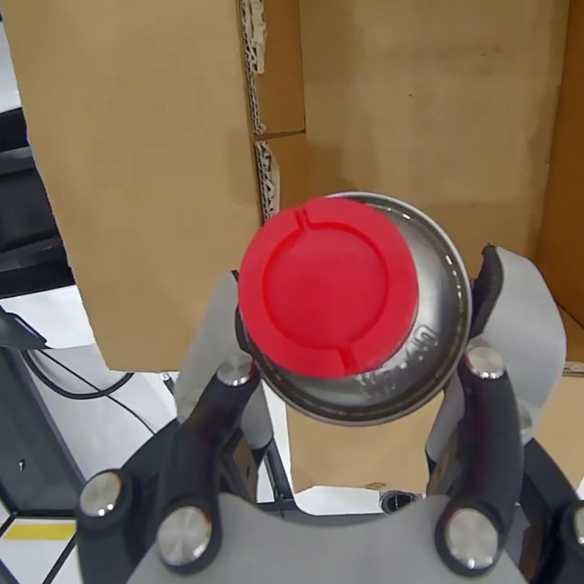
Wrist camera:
**Before I pick it up, is the red cap wider than 9 centimetres?
1. No 2. Yes**
1. No

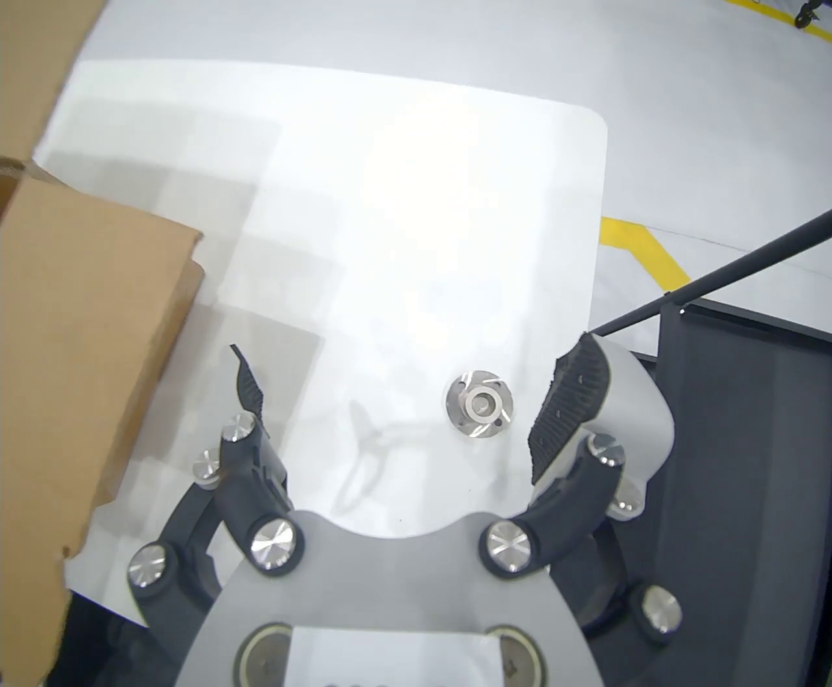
**Before I pick it up, is the round metal flange at (x=478, y=399) wider than 2.9 centimetres?
1. Yes 2. No**
1. Yes

